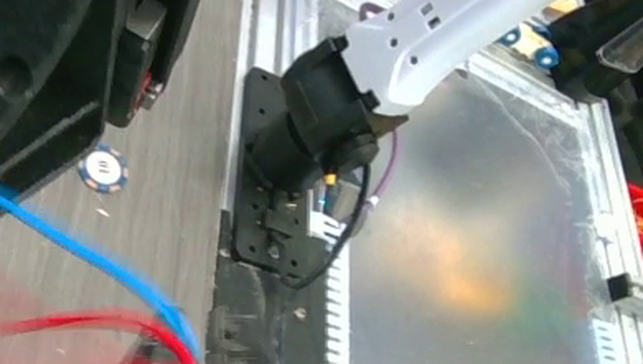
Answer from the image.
### What's the distance from my viewpoint to pixel (177, 84)?
Close to 61.6 cm.

### What's the distance from my viewpoint to pixel (116, 51)?
Close to 16.0 cm.

### What's the distance from my viewpoint to pixel (267, 266)?
Close to 57.6 cm.

### What's the distance from my viewpoint to pixel (337, 185)?
Close to 66.1 cm.

### What's the distance from my viewpoint to pixel (111, 229)?
Close to 51.0 cm.

